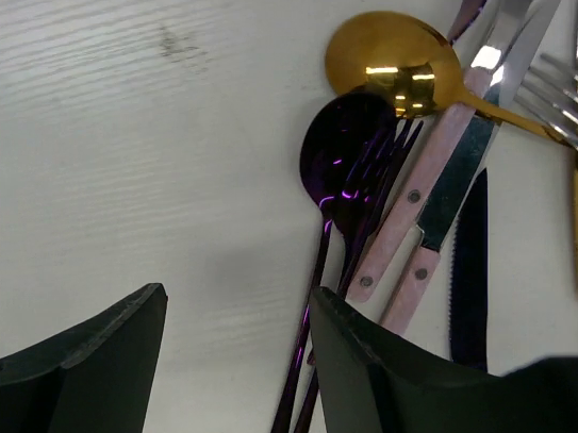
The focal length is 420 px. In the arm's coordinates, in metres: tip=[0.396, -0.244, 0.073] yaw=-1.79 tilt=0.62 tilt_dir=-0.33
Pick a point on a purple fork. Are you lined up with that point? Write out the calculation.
Purple fork: at (383, 160)
Spot straight below the gripper: (233, 254)
Gap right in the image ≈ 0.063 m
Gap up in the image ≈ 0.045 m
Image right, in the arm's axes = (cos(yaw), sin(yaw)) = (cos(-1.79), sin(-1.79)) = (-0.217, -0.976)
Image up, in the arm's axes = (-sin(yaw), cos(yaw)) = (0.976, -0.217)
Move = gap right × image right + gap up × image up = 0.063 × (-0.217, -0.976) + 0.045 × (0.976, -0.217) = (0.030, -0.071) m
Goal = tip + move = (0.396, -0.244) + (0.030, -0.071) = (0.426, -0.315) m
Length of the move = √(0.030² + (-0.071)²) = 0.077 m
Lined up (within 0.02 m)? 0.077 ≥ 0.02, so no
